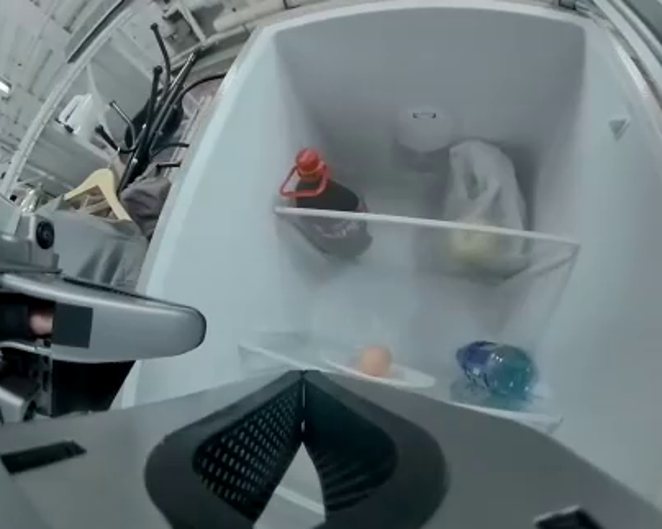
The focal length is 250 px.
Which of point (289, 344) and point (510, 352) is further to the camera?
point (289, 344)

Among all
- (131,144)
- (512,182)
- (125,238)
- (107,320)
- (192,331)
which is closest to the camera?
(107,320)

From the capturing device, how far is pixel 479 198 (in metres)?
0.371

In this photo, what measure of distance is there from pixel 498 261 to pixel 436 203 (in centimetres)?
21.1

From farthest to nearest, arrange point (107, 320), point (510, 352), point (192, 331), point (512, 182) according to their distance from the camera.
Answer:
1. point (512, 182)
2. point (510, 352)
3. point (192, 331)
4. point (107, 320)

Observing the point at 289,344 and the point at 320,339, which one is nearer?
the point at 289,344

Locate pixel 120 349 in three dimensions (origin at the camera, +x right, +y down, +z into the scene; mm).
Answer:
(-89, 38, 82)

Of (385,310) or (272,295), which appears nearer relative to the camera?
(272,295)

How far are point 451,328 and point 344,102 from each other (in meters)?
0.478

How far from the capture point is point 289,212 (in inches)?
13.51

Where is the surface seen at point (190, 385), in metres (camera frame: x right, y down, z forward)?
(-0.155, 0.139, 0.238)

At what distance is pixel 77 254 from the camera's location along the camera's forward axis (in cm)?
35.4

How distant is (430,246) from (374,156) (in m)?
0.230

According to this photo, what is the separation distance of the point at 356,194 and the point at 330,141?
0.176 m

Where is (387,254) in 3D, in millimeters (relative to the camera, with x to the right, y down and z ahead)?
(131, -22, 569)

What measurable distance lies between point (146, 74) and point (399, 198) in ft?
3.611

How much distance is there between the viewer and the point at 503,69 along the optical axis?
23.8 cm

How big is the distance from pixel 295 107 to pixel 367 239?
29.3cm

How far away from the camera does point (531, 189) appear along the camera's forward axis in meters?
0.355

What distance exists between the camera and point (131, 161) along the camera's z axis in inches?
18.46

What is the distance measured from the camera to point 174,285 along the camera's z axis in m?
0.209

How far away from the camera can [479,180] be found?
0.367 meters

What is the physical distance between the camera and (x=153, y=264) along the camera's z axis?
0.654ft
